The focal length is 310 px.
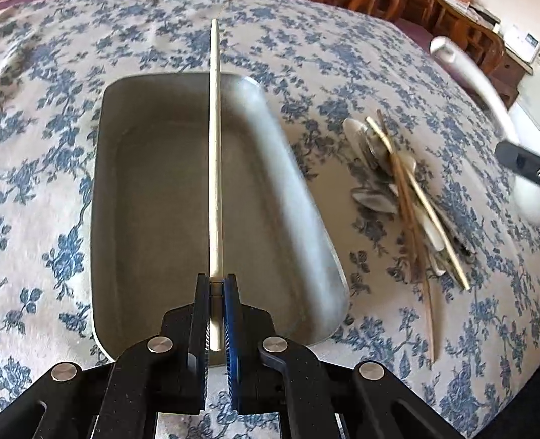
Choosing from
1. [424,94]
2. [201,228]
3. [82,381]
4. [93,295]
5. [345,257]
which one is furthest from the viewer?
[424,94]

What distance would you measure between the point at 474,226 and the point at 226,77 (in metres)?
0.303

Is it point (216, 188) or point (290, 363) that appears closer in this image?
point (290, 363)

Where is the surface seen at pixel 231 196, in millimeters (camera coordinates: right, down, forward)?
(-28, -17, 230)

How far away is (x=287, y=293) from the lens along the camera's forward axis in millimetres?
201

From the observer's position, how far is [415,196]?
10.65 inches

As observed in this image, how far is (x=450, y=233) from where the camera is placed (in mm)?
272

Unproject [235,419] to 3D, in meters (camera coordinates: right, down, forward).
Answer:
(-0.015, 0.114, 0.150)

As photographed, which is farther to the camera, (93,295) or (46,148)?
(46,148)

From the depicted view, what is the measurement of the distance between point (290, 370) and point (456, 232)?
0.884ft

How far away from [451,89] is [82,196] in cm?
65.9

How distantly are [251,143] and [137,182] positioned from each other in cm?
10.2

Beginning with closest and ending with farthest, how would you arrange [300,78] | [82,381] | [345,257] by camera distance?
[82,381], [345,257], [300,78]

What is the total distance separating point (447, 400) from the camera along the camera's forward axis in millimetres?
183

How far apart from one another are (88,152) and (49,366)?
0.559 ft

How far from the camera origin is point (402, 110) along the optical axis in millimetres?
387

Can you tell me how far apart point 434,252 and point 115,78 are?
361 millimetres

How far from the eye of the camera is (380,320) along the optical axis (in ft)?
0.683

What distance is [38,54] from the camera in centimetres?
28.1

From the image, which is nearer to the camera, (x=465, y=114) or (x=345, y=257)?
(x=345, y=257)

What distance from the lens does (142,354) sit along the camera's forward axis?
2.68 inches

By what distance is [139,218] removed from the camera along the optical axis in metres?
0.199

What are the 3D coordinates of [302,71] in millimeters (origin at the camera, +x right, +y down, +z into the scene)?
(48, -188, 368)
